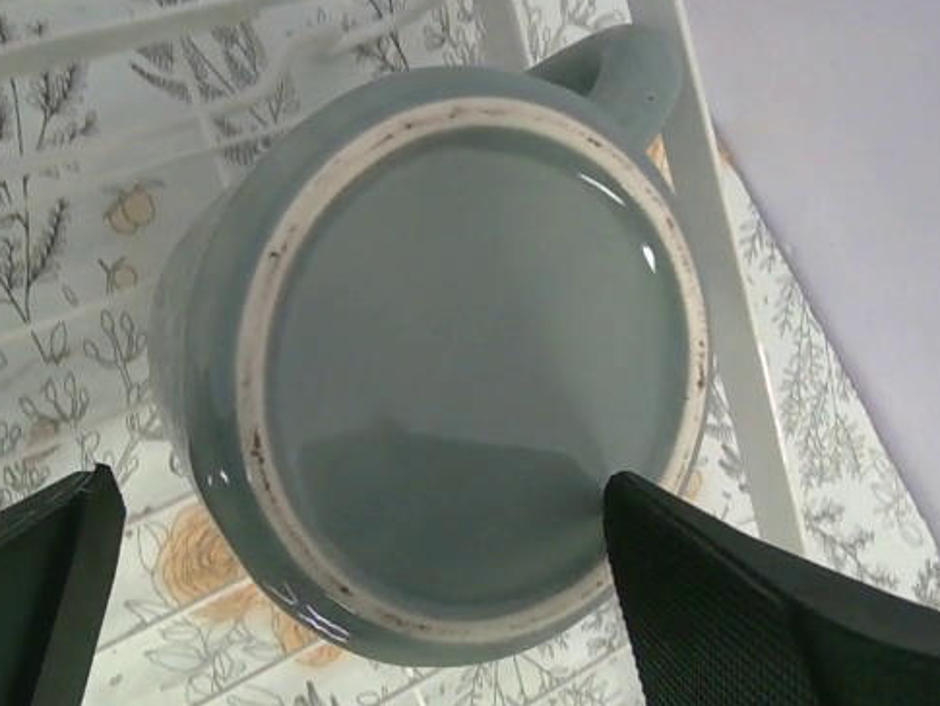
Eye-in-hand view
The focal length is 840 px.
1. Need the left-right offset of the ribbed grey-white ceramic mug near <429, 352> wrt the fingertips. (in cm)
right: 1.2 cm
